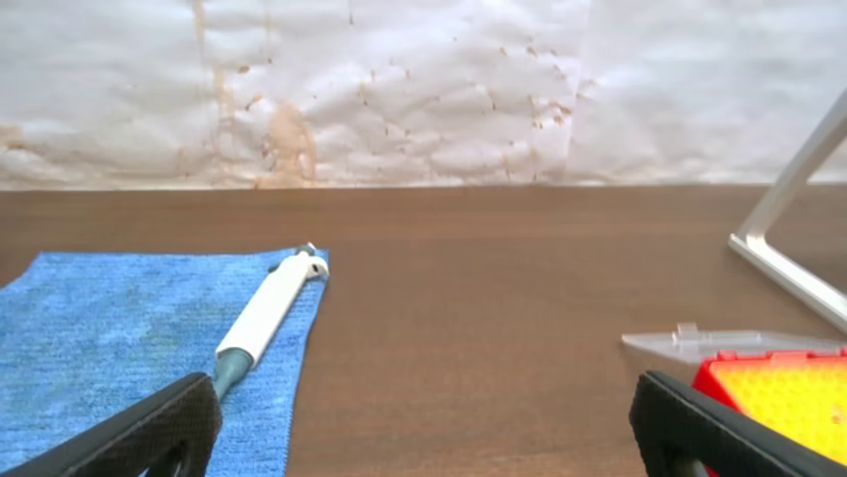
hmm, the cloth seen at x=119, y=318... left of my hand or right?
left

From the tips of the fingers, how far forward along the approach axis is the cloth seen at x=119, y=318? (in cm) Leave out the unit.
20.6

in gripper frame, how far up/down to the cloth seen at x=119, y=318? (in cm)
down by 14.6

